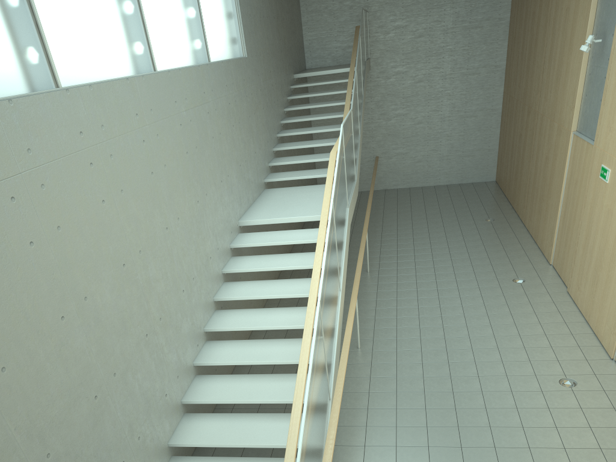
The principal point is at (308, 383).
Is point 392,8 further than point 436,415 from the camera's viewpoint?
Yes

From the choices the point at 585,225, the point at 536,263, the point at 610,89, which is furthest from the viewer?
the point at 536,263

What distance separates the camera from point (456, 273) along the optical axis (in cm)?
872

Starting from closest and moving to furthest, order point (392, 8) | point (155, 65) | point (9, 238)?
point (9, 238)
point (155, 65)
point (392, 8)

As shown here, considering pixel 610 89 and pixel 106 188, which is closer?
pixel 106 188

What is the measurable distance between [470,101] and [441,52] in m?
1.31

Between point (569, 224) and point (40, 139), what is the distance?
23.6ft

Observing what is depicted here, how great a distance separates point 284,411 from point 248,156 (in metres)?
4.13

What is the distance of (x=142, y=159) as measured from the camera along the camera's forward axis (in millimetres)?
4509

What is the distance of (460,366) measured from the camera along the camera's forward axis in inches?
250

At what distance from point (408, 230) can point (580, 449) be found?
7.09 meters

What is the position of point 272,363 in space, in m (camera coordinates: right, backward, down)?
(-0.37, -5.40, -0.22)

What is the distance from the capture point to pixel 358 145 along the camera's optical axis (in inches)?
346

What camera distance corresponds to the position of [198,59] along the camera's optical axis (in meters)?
5.88

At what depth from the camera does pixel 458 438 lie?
17.3 feet

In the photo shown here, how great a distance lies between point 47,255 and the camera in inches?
129

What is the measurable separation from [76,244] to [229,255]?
333 cm

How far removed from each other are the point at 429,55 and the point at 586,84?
625 cm

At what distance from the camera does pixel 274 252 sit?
9.21 metres

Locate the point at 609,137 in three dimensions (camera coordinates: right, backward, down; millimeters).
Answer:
(3598, -6107, -2946)

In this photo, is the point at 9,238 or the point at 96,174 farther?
the point at 96,174

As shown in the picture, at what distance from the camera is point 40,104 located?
324 centimetres

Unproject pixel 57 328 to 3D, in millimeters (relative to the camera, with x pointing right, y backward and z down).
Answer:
(-1653, -3372, -364)
